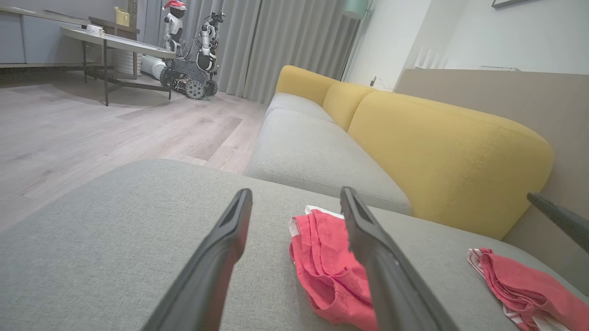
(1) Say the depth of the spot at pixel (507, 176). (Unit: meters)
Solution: 0.630
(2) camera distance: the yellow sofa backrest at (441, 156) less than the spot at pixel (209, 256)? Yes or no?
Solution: No
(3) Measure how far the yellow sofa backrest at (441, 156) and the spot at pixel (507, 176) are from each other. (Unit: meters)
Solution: 0.180
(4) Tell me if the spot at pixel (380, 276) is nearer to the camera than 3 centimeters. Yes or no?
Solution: No
